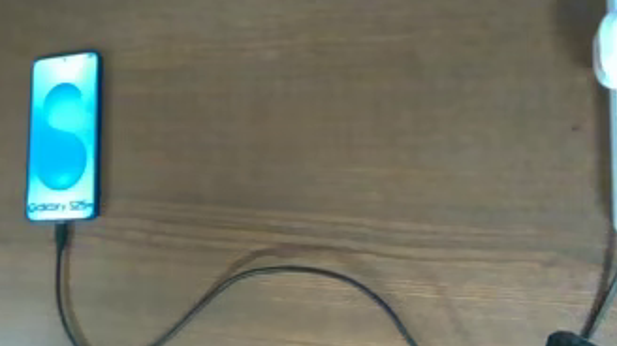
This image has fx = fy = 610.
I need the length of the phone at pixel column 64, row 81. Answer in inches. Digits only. 6.2
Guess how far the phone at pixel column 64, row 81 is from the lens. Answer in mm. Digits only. 580
